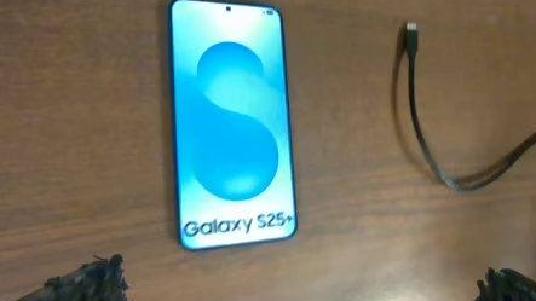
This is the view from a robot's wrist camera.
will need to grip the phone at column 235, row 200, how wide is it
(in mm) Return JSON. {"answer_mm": 74}
